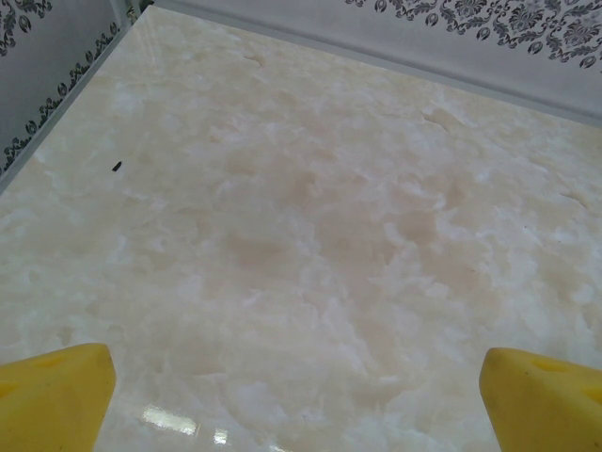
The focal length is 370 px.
How far away from the viewer does the point at (x=504, y=276) sit? Report lengths in cm. Roughly is fine. Answer in a sentence. The point at (x=504, y=276) is at a depth of 32 centimeters.
Find the distance between the point at (x=74, y=355) and the camera. Report lengths in cm. Roughly is fine. Answer in a sentence. From the viewpoint of this photo, the point at (x=74, y=355) is 8 centimeters away.
Quick one: depth of the point at (x=391, y=301)? Report lengths in cm. Roughly is fine. Answer in a sentence. From the viewpoint of this photo, the point at (x=391, y=301) is 30 centimeters away.
Measure the straight-line distance from the point at (x=391, y=301) to the point at (x=310, y=231). Report lengths in cm. Roughly is fine. Answer in a sentence. The estimated distance from the point at (x=310, y=231) to the point at (x=391, y=301) is 9 centimeters.
Is the point at (x=498, y=359) at less than 20 centimeters from the camera? (yes/no) yes
Can you estimate how far the point at (x=542, y=239) is from the point at (x=467, y=316)? Report lengths in cm. Roughly is fine. Answer in a sentence. A string stretched from the point at (x=467, y=316) to the point at (x=542, y=239) would measure 12 centimeters.
From this vantage point, how far off is the point at (x=310, y=231)? Report lengths in cm. Roughly is fine. Answer in a sentence. In camera coordinates, the point at (x=310, y=231) has a depth of 32 centimeters.
